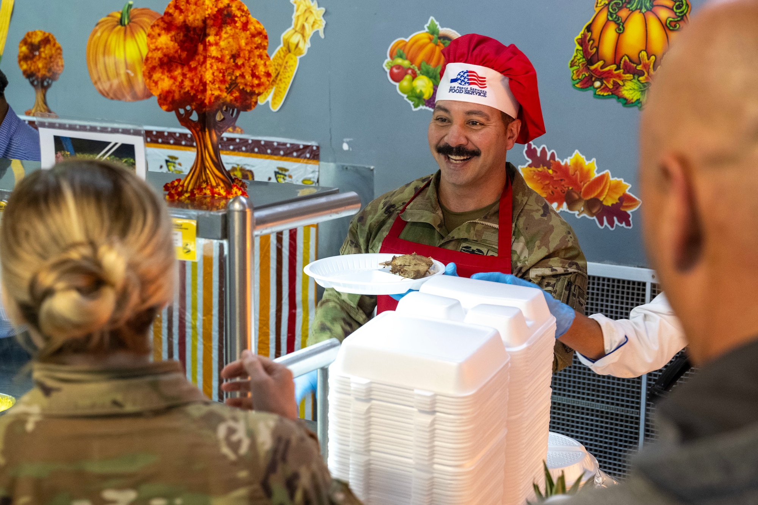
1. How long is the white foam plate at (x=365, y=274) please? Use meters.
0.25 m
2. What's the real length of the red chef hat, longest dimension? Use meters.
0.29 m
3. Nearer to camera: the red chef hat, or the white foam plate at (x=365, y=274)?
the white foam plate
